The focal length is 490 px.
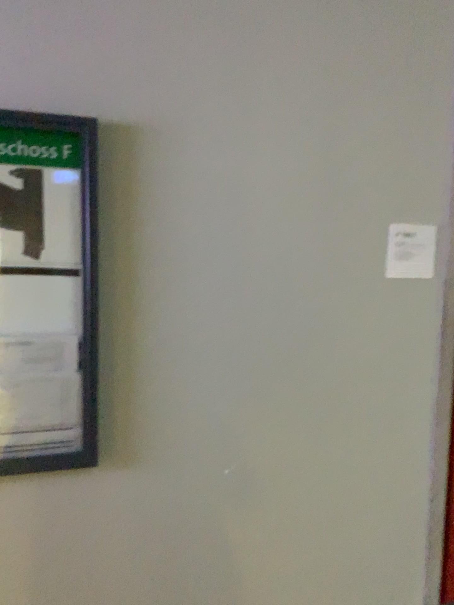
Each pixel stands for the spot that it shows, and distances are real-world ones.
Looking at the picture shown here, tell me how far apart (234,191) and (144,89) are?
1.47 feet

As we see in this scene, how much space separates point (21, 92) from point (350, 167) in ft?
3.84

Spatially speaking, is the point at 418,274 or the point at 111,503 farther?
the point at 418,274

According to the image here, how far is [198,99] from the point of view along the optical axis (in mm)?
1694

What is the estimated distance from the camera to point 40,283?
1.60 metres

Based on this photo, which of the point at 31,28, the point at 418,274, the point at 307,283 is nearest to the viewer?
the point at 31,28

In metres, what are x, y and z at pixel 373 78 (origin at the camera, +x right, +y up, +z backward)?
(0.56, 0.83, -1.87)

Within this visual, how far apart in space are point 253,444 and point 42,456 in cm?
75

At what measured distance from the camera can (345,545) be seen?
2.02 meters

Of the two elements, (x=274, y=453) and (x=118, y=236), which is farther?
(x=274, y=453)

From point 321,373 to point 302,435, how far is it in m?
0.25

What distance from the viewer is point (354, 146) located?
188 centimetres

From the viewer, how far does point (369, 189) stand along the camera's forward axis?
6.27 ft

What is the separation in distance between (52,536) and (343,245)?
4.82ft

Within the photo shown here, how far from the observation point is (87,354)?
164cm

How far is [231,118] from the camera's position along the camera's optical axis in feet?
5.68

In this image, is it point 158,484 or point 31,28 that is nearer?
point 31,28

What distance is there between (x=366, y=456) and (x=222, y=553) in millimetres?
684

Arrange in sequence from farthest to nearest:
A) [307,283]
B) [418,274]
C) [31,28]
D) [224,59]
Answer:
[418,274] > [307,283] > [224,59] > [31,28]

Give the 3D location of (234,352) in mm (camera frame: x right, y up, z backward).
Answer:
(30, -207, -1812)

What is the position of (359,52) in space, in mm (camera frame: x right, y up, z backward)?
(497, 910, -1842)

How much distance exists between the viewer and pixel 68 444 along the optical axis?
1.65m

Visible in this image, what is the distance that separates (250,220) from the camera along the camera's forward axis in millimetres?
1786
